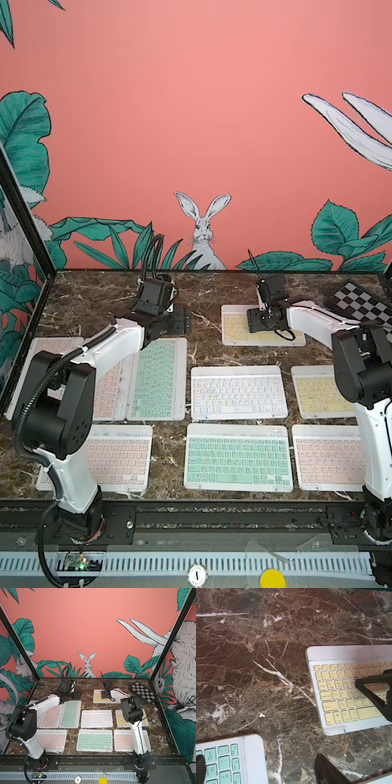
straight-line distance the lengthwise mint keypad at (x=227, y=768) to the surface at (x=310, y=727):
5 inches
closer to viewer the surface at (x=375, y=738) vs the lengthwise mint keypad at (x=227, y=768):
The lengthwise mint keypad at (x=227, y=768)
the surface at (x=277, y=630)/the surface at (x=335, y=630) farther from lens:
The surface at (x=335, y=630)
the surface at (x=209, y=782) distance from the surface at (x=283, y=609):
12 inches
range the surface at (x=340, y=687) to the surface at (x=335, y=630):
5 inches
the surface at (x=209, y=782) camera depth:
6 inches
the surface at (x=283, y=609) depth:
11 inches
